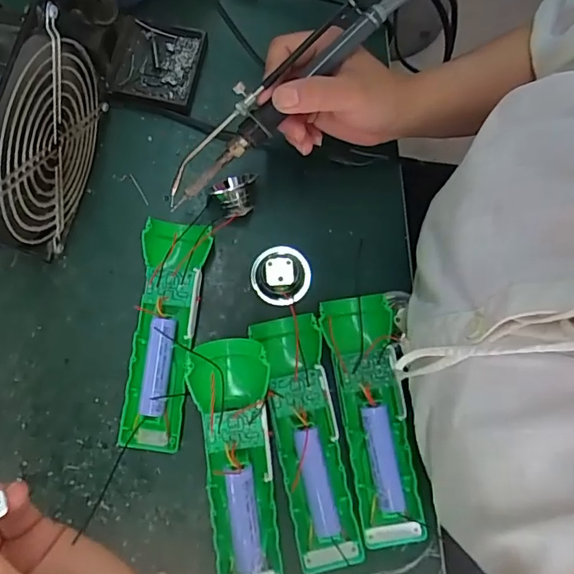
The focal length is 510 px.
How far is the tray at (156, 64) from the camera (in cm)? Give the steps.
Opposite edges: (113, 52), (199, 73)
Actual span ≈ 8.0 cm
Apparent span = √((199 − 113)² + (73 − 52)²) = 89 px
Distance from the camera = focal length × actual span / apparent span = 510 × 8.0 / 89 = 45.8 cm
